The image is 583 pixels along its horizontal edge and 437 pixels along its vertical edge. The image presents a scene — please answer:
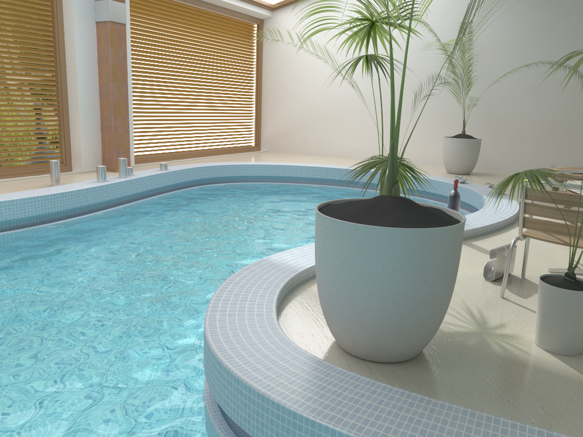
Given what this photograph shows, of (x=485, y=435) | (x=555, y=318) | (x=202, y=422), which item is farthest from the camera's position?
(x=555, y=318)

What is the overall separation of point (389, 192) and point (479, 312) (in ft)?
3.52

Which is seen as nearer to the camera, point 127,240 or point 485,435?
point 485,435

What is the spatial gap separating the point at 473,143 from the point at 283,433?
8.00 m

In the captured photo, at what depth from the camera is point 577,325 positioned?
2.31 m

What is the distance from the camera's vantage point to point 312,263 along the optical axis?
10.9 ft

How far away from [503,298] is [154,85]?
785 centimetres

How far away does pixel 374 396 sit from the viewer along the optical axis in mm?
1820

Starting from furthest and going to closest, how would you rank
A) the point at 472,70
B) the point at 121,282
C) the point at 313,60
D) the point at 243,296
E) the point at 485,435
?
the point at 313,60, the point at 472,70, the point at 121,282, the point at 243,296, the point at 485,435

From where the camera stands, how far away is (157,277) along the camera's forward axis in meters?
3.95

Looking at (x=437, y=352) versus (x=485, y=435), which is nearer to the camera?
(x=485, y=435)

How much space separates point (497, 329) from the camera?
103 inches

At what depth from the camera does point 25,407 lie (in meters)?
2.24

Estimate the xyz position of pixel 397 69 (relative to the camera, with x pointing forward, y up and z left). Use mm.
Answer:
(10335, 3048, -2173)

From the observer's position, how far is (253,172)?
8835 millimetres

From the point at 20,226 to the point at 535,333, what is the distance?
194 inches

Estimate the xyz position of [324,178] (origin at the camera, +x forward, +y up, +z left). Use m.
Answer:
(8.84, 0.70, -0.57)

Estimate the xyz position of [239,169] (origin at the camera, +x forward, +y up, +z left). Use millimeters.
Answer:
(8741, 853, 892)

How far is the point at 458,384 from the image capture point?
2.07 meters

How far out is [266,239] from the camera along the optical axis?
17.1 feet

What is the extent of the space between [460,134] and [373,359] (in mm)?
7664

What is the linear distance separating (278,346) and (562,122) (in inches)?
346

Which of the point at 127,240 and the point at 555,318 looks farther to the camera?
the point at 127,240
